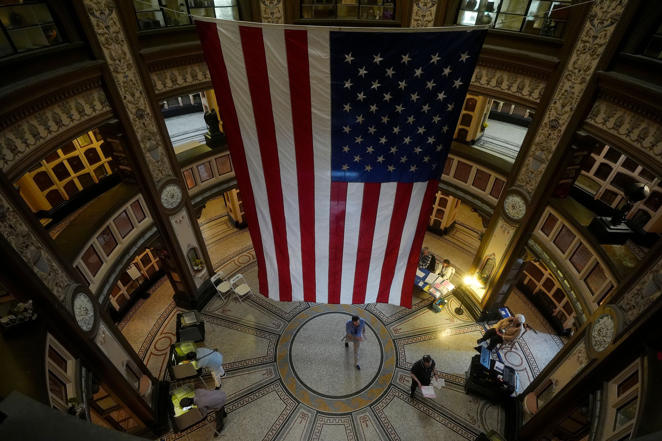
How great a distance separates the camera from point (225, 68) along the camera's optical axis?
13.7 feet

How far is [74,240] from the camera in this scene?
6328mm

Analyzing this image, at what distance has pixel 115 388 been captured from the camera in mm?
6562

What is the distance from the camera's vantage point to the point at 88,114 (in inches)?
237

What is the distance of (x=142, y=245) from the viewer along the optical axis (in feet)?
26.9

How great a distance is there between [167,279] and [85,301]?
600cm

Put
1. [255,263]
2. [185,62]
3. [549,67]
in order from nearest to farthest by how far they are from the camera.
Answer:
1. [549,67]
2. [185,62]
3. [255,263]

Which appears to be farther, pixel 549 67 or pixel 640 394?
pixel 549 67

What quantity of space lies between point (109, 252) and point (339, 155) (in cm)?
600

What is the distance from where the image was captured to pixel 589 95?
19.2ft

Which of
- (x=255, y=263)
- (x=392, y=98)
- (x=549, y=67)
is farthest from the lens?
(x=255, y=263)

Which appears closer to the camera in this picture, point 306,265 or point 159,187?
point 306,265

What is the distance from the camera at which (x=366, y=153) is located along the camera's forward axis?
15.1ft

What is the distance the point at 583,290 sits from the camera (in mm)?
7023

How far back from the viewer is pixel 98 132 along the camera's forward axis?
8125 mm

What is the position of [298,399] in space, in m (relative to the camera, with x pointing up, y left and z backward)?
(-4.58, 0.82, -8.48)

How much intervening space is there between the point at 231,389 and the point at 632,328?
27.9 feet

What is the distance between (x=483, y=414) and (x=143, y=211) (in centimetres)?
977

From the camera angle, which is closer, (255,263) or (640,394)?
(640,394)

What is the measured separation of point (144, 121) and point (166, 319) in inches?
248

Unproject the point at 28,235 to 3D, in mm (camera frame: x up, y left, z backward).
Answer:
(-219, 4483, -4918)

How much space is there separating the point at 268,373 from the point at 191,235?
4516mm

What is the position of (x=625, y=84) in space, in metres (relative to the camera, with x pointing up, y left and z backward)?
(2.10, -4.54, -5.12)
